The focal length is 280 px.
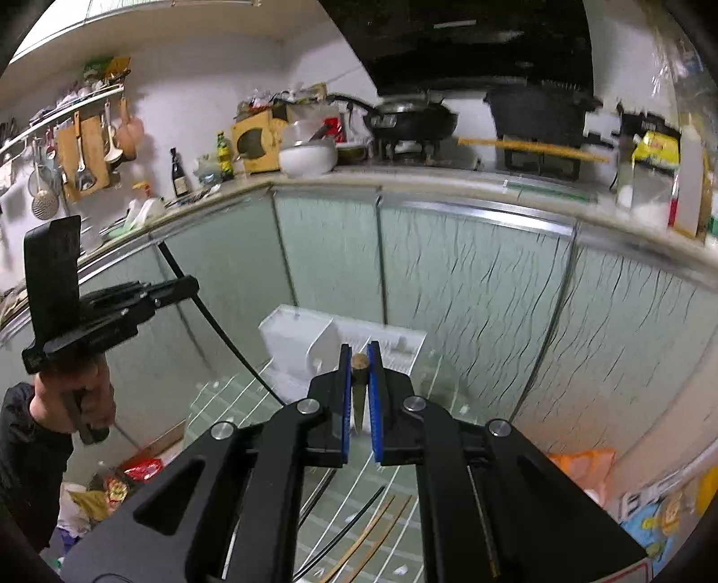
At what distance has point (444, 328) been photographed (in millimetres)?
679

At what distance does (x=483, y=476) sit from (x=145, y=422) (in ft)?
3.61

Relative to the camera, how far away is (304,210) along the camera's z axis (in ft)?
2.73

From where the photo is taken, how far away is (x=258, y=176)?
1.06 metres

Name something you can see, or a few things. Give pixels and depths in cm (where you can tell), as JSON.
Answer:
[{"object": "wall rail", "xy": [73, 105]}, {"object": "glass table", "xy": [234, 404]}, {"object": "white utensil holder", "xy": [314, 341], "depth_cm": 36.4}, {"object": "brown wooden chopstick", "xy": [359, 386]}]

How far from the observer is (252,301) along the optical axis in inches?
38.39

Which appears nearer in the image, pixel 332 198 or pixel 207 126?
pixel 332 198

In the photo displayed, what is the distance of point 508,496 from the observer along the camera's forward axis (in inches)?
1.68

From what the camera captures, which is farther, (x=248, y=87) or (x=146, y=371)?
(x=248, y=87)

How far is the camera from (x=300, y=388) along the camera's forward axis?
0.40m

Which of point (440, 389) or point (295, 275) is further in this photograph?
point (295, 275)

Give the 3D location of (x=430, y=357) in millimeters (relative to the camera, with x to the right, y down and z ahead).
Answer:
(158, 151, 562)

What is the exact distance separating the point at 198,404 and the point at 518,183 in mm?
823

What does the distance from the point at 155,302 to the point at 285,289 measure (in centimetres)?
91.4

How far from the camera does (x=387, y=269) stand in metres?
0.72

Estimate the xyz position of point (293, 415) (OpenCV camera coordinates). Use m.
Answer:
(-0.019, 0.038, 0.074)

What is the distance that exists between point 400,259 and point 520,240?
304 millimetres

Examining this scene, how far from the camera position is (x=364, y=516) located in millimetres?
289
